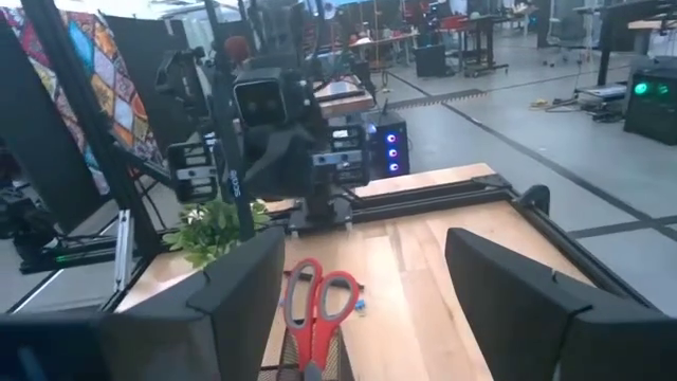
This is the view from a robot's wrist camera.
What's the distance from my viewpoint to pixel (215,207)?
53.8 centimeters
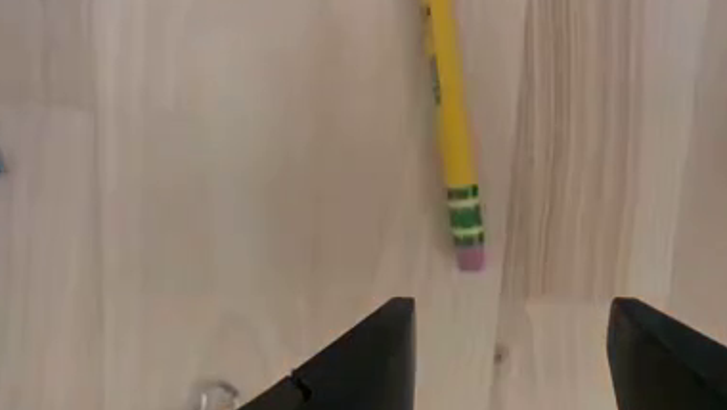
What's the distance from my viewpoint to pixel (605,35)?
14.7 centimeters
